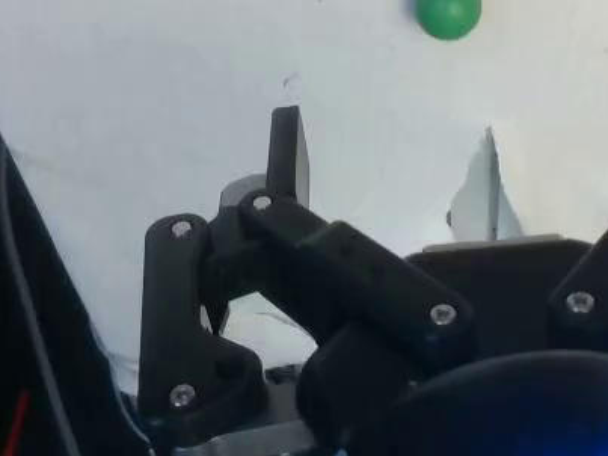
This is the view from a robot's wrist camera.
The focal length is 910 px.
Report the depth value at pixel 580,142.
696 mm.
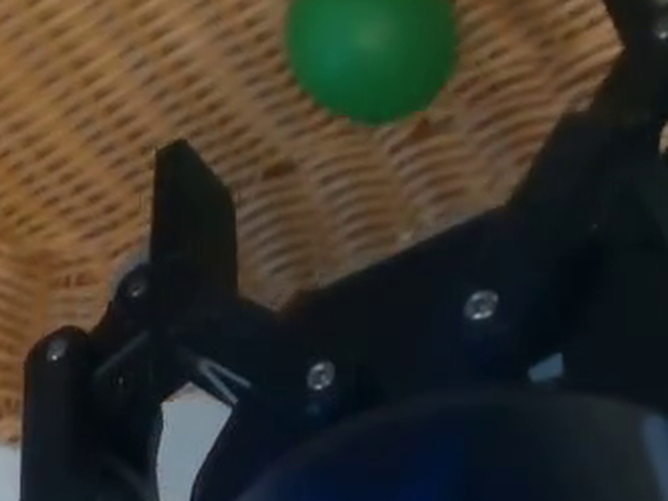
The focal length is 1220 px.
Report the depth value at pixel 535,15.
329 mm.
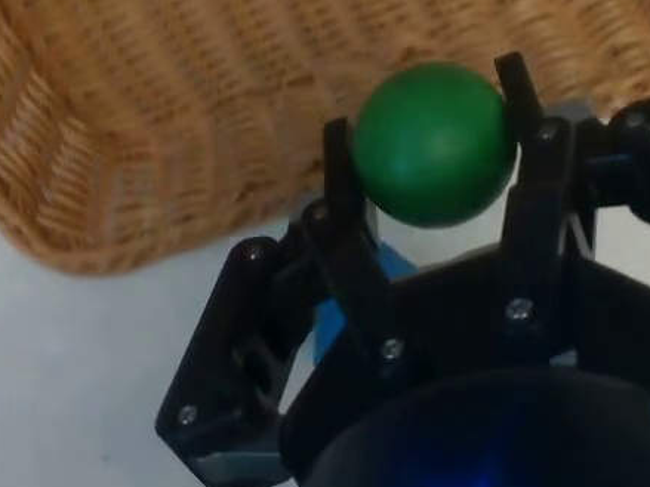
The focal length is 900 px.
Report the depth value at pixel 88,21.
354 mm.
